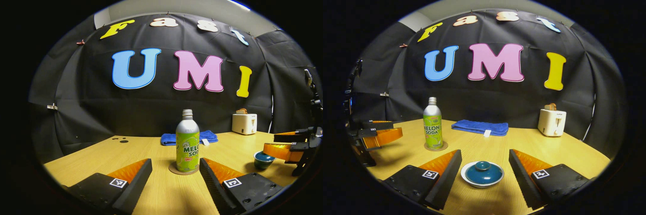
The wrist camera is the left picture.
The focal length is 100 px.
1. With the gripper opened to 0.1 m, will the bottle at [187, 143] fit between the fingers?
yep
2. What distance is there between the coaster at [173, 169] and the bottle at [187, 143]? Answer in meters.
It comes to 0.111 m.
